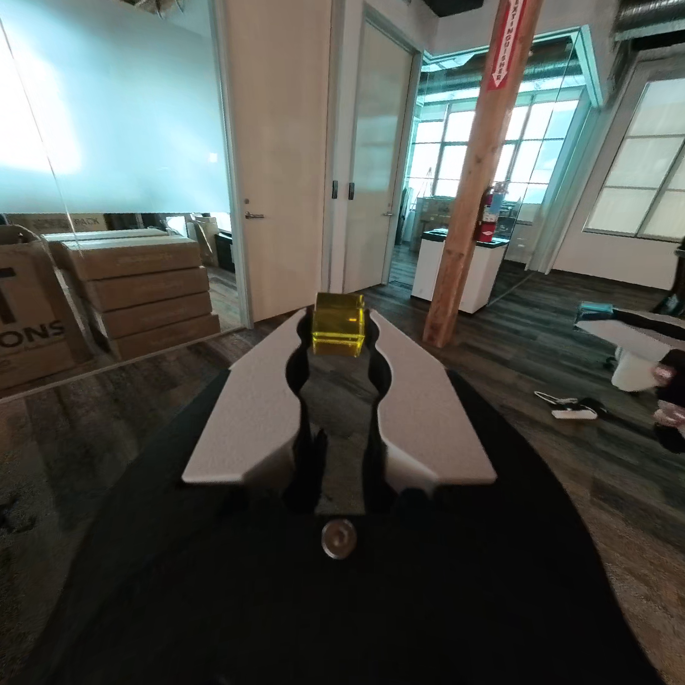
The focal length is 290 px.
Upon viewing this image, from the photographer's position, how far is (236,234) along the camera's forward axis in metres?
2.172

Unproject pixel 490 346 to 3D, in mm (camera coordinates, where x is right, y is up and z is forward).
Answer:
(1322, -40, 2562)

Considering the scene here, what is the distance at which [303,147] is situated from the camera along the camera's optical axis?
2.361 metres

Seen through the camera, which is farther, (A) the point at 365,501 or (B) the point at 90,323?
(B) the point at 90,323

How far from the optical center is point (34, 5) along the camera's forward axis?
1.190 meters

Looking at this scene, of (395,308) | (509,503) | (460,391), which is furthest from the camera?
(395,308)

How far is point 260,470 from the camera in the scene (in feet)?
0.213

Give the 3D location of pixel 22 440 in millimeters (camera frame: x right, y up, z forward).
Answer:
(-1504, -459, 1351)

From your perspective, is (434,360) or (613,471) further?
(613,471)

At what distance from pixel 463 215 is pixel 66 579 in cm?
262.2

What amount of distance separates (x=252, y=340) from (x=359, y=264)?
1733mm

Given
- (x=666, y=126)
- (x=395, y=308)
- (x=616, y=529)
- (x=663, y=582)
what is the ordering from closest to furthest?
1. (x=663, y=582)
2. (x=616, y=529)
3. (x=395, y=308)
4. (x=666, y=126)

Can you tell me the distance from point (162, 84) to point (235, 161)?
487 mm

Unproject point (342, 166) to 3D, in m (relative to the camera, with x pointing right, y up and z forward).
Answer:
(-0.002, 1.616, 2.632)

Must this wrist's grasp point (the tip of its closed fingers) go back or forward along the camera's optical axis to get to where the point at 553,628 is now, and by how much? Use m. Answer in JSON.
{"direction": "back", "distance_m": 0.111}

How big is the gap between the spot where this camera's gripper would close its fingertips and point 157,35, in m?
2.301

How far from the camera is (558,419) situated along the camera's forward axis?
5.797 feet

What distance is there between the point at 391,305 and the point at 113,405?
2.623m

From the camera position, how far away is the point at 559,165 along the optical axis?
482.2cm

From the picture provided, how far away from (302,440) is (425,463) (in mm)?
31

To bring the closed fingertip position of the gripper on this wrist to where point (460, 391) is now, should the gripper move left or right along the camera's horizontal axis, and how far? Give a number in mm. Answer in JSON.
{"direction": "right", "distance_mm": 35}

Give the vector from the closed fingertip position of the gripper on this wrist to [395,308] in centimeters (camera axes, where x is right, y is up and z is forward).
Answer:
(58.7, 36.1, 305.5)

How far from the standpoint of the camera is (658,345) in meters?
0.238

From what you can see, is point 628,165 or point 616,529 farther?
point 628,165

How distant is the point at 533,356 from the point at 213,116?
2.984m

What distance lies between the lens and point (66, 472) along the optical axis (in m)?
1.224

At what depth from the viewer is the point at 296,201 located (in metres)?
2.494
